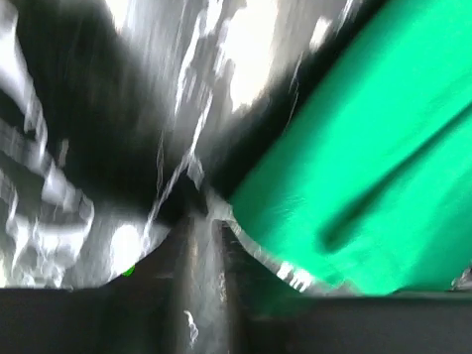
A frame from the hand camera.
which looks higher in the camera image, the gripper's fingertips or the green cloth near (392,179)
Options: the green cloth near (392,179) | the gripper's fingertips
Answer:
the green cloth near (392,179)
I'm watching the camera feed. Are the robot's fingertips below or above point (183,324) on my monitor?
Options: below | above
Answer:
above
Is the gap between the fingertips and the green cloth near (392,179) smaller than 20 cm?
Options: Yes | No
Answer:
Yes
